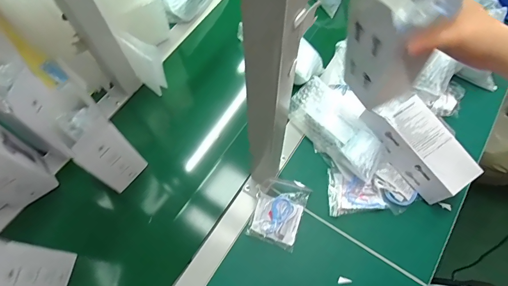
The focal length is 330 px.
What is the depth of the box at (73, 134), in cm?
53.9
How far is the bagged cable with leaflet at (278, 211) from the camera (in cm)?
56.3
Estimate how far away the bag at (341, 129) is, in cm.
59.8
